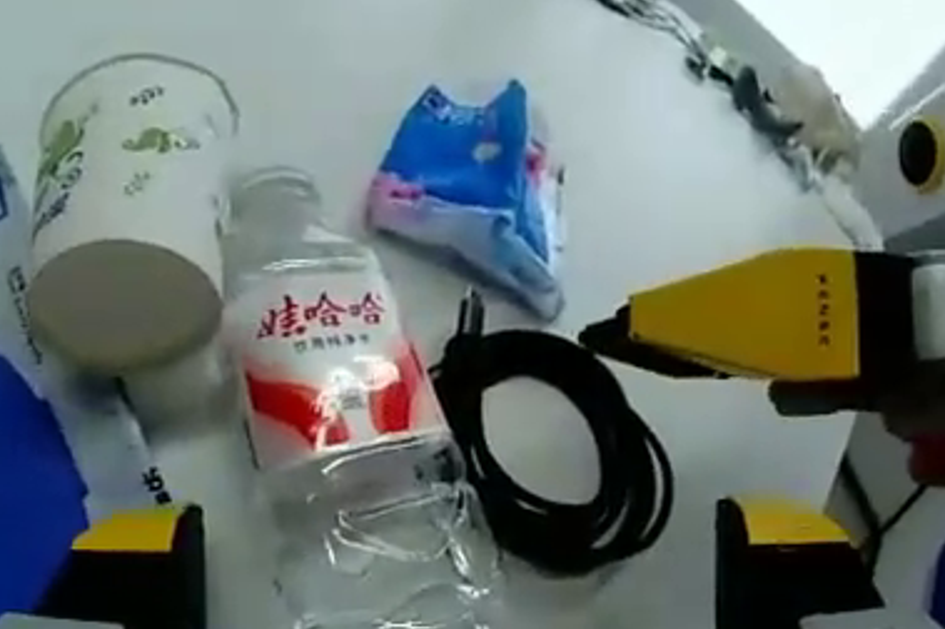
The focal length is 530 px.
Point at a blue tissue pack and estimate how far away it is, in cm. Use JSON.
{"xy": [474, 175], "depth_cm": 26.9}
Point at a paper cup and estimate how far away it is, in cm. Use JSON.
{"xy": [123, 208], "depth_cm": 10.6}
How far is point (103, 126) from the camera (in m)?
0.117
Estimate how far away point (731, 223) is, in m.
0.482
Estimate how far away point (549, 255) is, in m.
0.278
